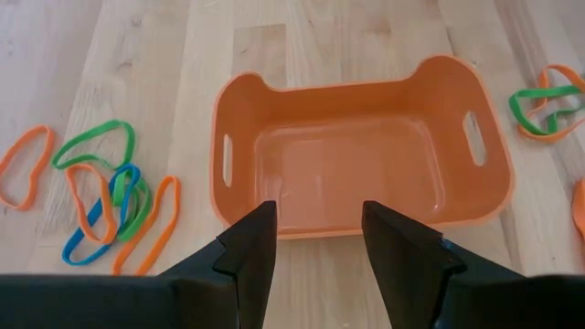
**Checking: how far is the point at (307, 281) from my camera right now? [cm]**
19.1 cm

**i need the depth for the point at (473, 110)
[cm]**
17.1 cm

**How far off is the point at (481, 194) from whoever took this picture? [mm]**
163 mm

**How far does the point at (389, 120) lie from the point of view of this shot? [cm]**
22.1 cm

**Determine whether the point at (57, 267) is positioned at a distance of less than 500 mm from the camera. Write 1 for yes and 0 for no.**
1

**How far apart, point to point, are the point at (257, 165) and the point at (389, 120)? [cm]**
10.4 cm

